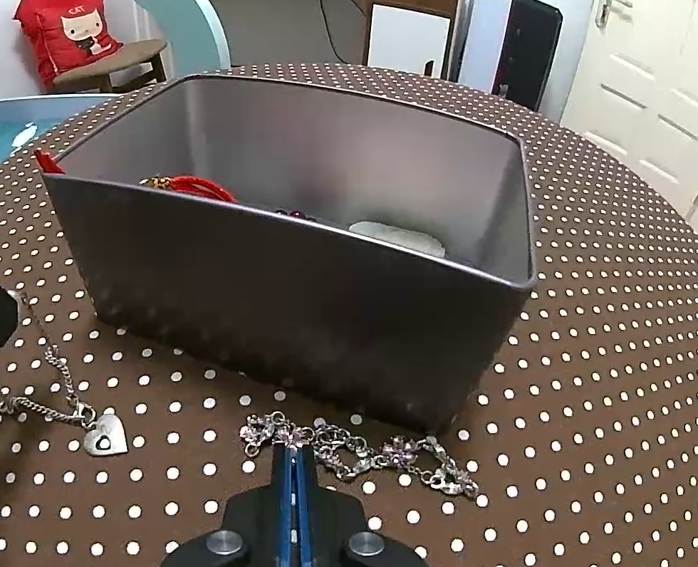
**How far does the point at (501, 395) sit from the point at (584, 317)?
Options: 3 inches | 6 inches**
3 inches

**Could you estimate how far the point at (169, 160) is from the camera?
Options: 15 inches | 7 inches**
7 inches

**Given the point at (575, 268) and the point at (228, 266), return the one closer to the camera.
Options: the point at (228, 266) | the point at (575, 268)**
the point at (228, 266)

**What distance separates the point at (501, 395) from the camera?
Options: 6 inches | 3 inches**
6 inches

